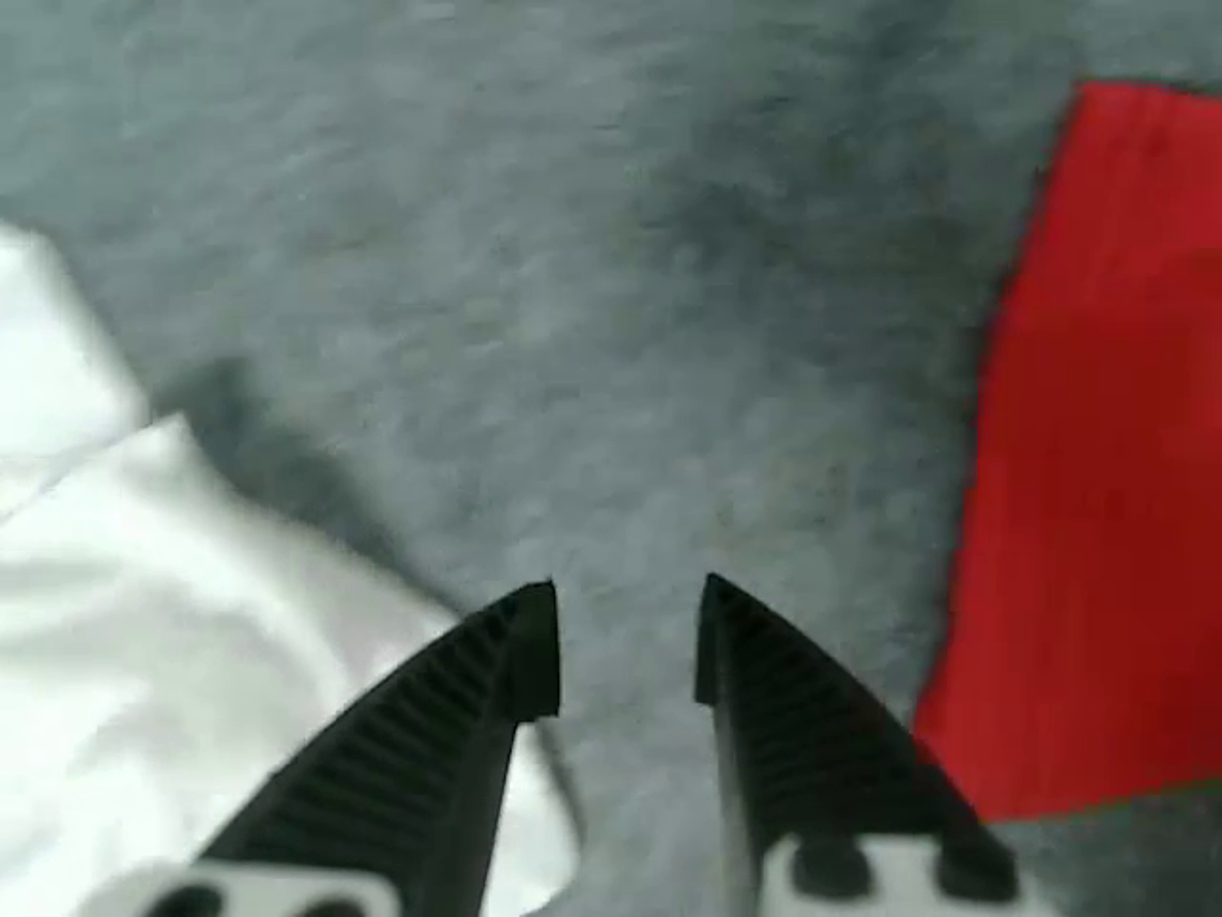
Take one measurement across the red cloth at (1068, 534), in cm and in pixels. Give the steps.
True span ≈ 16.0 cm
Edges: (1068, 125), (1068, 809)
Apparent span = 809 - 125 = 684 px
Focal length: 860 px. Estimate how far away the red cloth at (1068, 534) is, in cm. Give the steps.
Distance from the camera = focal length * true span / apparent span = 860 * 16.0 / 684 = 20.1 cm
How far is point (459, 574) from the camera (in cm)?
22.7
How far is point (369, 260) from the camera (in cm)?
22.5
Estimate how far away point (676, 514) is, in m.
0.219
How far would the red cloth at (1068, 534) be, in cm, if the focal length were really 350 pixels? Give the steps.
Distance from the camera = focal length * true span / apparent span = 350 * 16.0 / 684 = 8.2 cm
